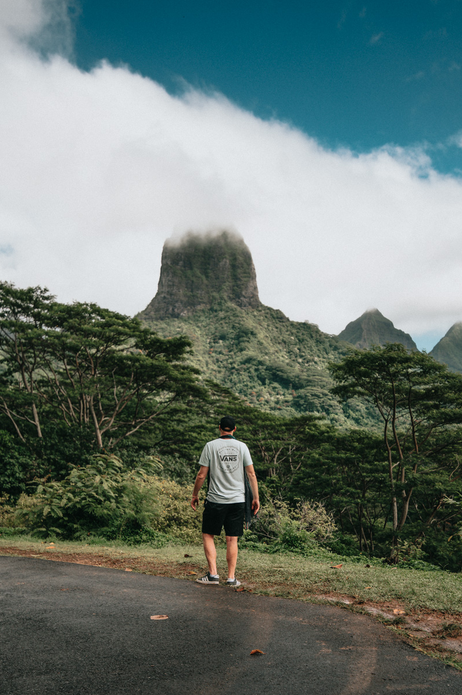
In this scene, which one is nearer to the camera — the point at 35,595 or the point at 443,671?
the point at 443,671

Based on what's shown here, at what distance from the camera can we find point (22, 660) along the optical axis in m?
2.71

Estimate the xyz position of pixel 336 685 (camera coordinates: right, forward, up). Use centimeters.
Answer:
(57, 252, -184)

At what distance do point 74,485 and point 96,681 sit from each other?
6.44 metres

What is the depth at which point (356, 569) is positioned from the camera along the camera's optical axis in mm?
6240

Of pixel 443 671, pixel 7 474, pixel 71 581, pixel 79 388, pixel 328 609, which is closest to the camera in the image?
pixel 443 671

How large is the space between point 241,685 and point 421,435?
71.0 ft

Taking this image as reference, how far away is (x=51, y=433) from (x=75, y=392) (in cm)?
240

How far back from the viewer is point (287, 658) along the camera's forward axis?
2863mm

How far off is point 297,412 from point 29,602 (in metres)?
55.4

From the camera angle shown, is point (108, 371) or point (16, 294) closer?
point (16, 294)

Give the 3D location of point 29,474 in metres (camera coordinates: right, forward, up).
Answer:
(-8.41, 19.36, -5.30)

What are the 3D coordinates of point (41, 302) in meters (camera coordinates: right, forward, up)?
(-8.20, 20.11, 1.92)

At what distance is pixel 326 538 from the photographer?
11785 mm

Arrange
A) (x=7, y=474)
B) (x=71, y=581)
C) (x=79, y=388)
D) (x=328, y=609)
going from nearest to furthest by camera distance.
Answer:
(x=328, y=609) → (x=71, y=581) → (x=7, y=474) → (x=79, y=388)

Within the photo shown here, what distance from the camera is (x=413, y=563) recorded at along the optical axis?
26.2ft

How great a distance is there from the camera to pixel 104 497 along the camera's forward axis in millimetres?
8300

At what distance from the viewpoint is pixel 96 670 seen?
261 cm

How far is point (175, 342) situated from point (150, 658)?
19.4 meters

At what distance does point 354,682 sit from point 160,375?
20024 mm

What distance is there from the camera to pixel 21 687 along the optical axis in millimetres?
2370

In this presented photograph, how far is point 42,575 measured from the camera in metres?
4.97

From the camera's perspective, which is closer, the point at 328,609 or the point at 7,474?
the point at 328,609
